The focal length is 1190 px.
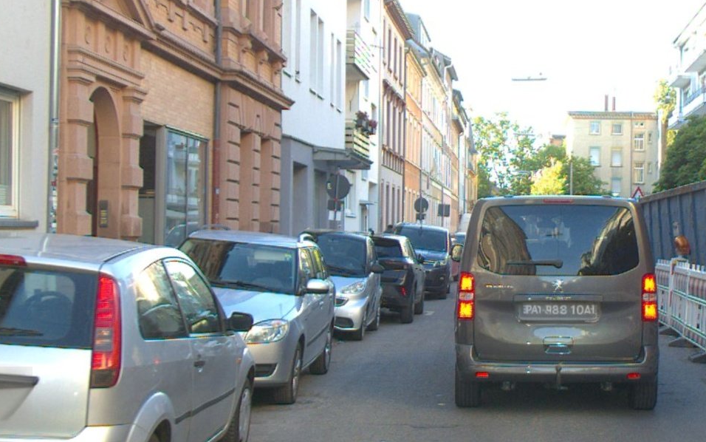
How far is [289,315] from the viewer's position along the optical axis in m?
11.3

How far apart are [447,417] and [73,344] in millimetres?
5072

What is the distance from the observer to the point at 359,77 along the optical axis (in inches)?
1614

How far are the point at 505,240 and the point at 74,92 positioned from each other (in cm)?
686

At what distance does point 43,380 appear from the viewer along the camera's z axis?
561 cm

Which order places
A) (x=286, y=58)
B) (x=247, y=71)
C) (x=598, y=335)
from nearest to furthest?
1. (x=598, y=335)
2. (x=247, y=71)
3. (x=286, y=58)

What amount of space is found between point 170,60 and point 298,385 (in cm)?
896

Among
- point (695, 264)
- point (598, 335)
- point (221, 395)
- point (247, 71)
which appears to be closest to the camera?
point (221, 395)

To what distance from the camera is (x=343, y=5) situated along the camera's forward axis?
3757 cm

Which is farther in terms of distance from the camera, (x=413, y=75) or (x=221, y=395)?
(x=413, y=75)

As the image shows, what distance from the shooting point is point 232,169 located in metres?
22.1

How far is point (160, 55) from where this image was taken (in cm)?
1860

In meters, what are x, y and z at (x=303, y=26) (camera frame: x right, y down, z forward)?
(-1.24, -4.65, 30.44)

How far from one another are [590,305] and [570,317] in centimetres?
19

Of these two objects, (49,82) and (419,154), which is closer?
(49,82)

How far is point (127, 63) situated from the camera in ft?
55.4

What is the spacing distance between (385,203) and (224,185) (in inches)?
1145

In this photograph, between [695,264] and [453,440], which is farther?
[695,264]

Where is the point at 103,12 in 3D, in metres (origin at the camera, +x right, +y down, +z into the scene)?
(-3.09, -2.48, 15.34)

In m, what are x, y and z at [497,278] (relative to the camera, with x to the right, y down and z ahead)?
(1.22, 0.46, 10.07)

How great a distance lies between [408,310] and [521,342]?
37.6 ft

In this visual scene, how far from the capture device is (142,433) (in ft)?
19.1

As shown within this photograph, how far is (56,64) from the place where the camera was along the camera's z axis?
14.5 m
